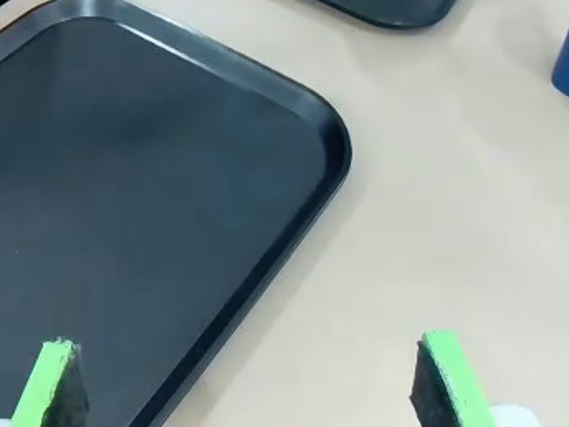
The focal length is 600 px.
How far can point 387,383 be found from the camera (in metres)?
0.304

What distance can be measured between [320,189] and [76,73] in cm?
18.6

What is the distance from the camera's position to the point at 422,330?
0.324 metres

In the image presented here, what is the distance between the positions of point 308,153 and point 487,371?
17.2 cm

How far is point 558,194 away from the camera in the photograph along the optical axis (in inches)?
15.61

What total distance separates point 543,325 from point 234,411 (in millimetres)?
190

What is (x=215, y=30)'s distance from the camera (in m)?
0.439

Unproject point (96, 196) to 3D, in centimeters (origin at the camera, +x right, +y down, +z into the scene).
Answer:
(-10.9, -1.0, 33.7)

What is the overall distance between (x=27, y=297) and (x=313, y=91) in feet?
0.725

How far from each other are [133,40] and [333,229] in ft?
0.671

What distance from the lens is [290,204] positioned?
0.354 metres

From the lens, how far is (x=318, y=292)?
328mm

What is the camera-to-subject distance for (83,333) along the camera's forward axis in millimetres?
290

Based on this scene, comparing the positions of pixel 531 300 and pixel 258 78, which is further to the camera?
pixel 258 78

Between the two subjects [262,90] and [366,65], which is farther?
[366,65]

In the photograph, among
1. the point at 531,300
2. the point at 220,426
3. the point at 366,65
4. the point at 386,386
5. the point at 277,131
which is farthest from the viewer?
the point at 366,65

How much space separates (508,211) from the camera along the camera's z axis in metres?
0.381

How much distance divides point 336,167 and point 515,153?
5.65 inches

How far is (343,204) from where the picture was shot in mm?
364

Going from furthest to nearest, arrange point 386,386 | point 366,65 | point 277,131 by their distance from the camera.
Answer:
point 366,65, point 277,131, point 386,386

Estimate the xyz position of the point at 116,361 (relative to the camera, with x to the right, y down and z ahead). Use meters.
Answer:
(-0.083, 0.074, 0.284)

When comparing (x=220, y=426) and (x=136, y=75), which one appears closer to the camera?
(x=220, y=426)

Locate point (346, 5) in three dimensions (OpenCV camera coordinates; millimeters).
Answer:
(51, -166, 461)
